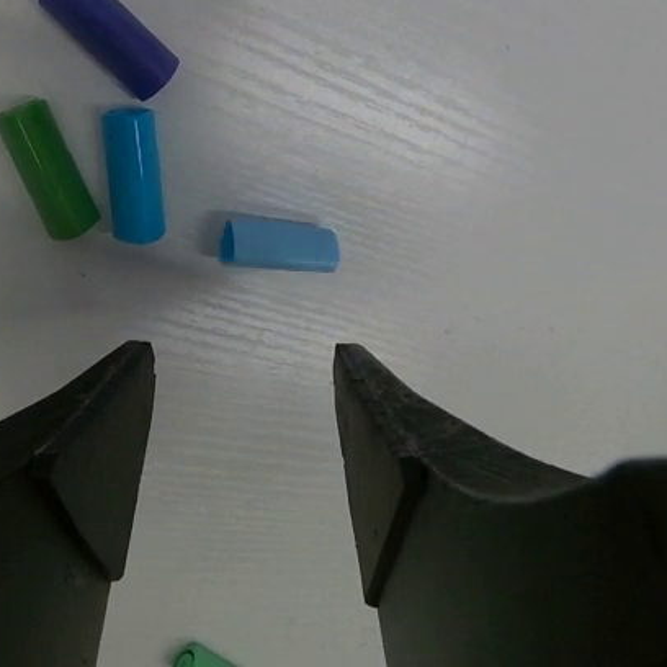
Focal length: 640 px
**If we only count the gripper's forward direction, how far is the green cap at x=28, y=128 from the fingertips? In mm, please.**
30 millimeters.

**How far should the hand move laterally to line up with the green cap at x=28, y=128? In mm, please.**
45 millimeters left.

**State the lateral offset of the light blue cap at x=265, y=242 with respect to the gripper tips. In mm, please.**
5 millimeters right.

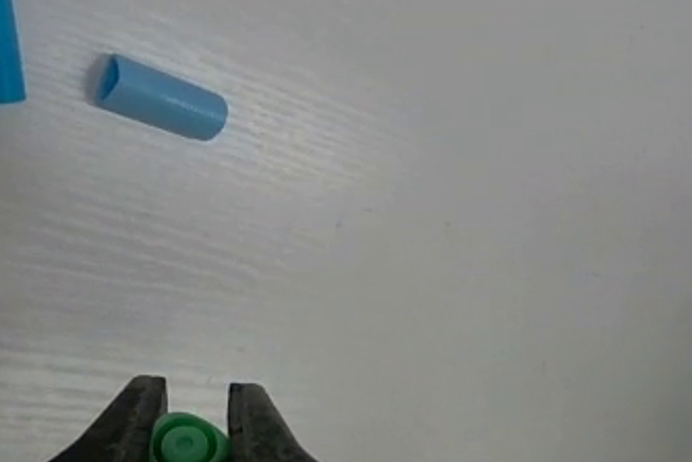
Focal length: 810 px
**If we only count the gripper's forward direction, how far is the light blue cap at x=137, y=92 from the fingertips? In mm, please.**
77 millimeters.

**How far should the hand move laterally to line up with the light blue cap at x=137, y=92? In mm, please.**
15 millimeters left.

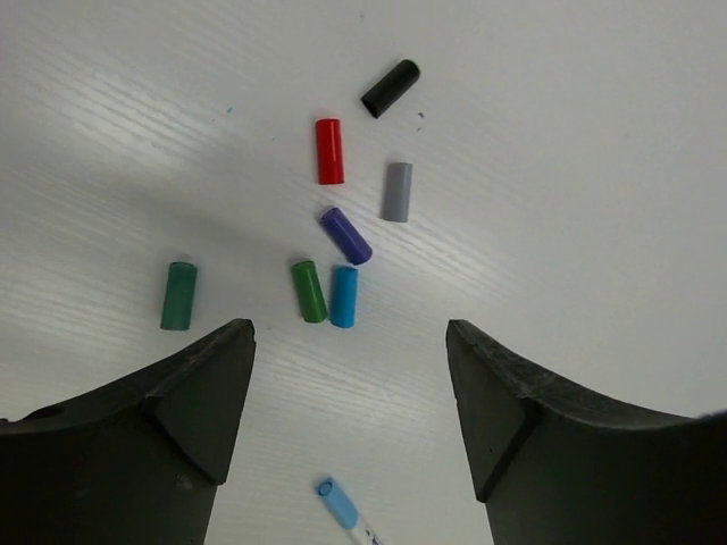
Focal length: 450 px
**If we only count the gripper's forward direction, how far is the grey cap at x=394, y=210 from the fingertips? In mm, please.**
89 millimeters.

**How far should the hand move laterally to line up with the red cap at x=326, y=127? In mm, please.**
12 millimeters left.

